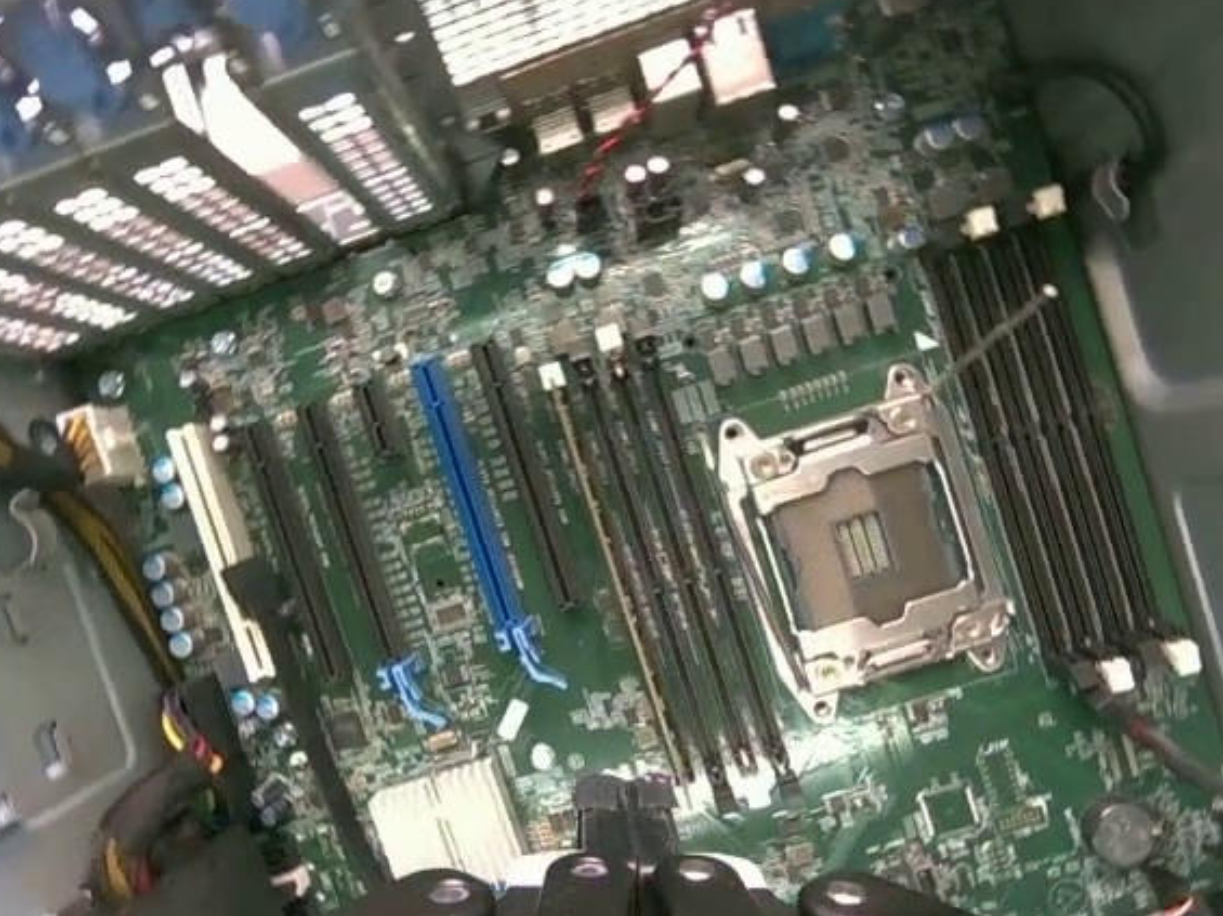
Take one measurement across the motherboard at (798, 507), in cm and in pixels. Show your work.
Real size ≈ 30.9 cm
Edge pixels: (226, 693), (1120, 404)
Apparent size = √((1120 - 226)² + (693 - 404)²) = 940 px
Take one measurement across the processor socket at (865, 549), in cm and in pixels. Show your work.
Real size ≈ 8.3 cm
Edge pixels: (826, 422), (903, 670)
Apparent size = √((903 - 826)² + (670 - 422)²) = 260 px
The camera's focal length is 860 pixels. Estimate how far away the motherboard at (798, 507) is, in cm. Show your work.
Depth = focal length · real size / apparent size = 860 · 30.9 / 940 = 28.3 cm
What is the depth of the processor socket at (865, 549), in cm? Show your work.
Depth = focal length · real size / apparent size = 860 · 8.3 / 260 = 27.5 cm
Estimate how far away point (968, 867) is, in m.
0.280
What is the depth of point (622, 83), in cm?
25.9
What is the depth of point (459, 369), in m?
0.283
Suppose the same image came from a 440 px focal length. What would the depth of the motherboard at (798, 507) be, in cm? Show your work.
Depth = focal length · real size / apparent size = 440 · 30.9 / 940 = 14.5 cm
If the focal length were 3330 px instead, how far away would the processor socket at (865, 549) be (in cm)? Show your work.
Depth = focal length · real size / apparent size = 3330 · 8.3 / 260 = 106.3 cm
